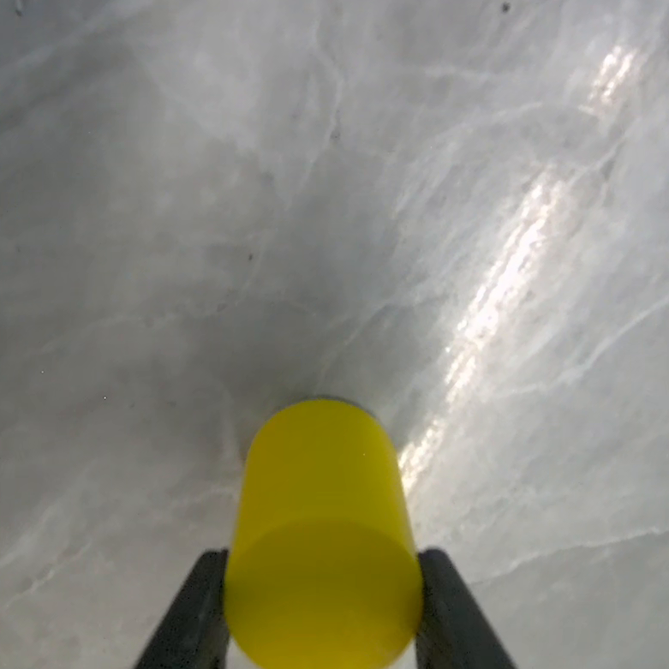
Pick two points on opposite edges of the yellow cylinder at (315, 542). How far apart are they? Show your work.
Real span ≈ 2.6 cm
Opposite edges: (232, 542), (413, 542)
Span in the image = 413 - 232 = 181 px
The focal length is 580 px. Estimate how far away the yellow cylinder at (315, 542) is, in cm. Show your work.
Distance = focal length * real span / span in the image = 580 * 2.6 / 181 = 8.3 cm
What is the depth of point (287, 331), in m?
0.106
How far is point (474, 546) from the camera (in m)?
0.120
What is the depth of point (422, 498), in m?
0.116
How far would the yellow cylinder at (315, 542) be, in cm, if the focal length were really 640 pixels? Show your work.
Distance = focal length * real span / span in the image = 640 * 2.6 / 181 = 9.2 cm
